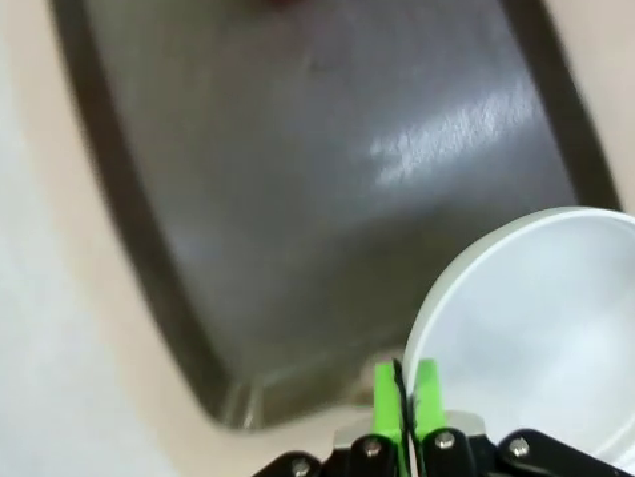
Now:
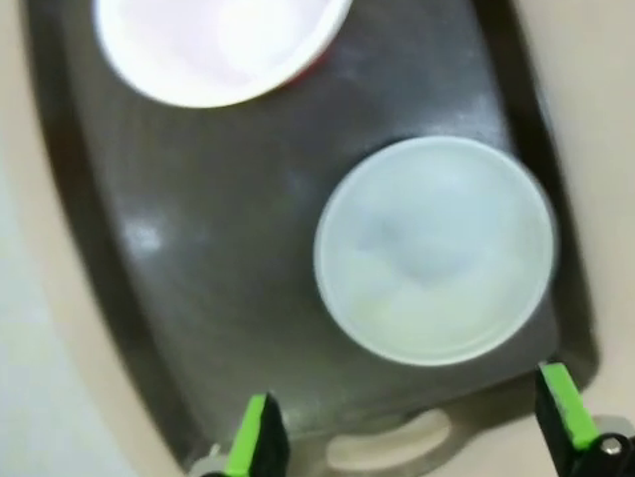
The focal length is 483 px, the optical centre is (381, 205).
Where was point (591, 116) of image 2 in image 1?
[581, 8]
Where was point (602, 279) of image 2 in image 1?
[618, 162]
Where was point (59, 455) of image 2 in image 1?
[76, 429]
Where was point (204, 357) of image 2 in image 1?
[232, 277]
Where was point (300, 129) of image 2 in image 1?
[315, 32]
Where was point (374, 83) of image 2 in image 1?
out of view
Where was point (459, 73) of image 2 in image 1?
out of view
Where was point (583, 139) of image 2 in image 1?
[577, 28]
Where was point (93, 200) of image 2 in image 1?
[112, 125]
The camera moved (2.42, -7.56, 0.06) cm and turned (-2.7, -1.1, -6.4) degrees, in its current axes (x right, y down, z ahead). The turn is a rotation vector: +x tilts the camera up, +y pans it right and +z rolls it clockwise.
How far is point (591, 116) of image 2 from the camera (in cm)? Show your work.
In image 1: (581, 8)
Lens distortion: too large to triangulate
Depth ≈ 28.2 cm
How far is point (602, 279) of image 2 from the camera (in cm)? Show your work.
In image 1: (618, 162)
Lens distortion: too large to triangulate
Depth ≈ 30.3 cm
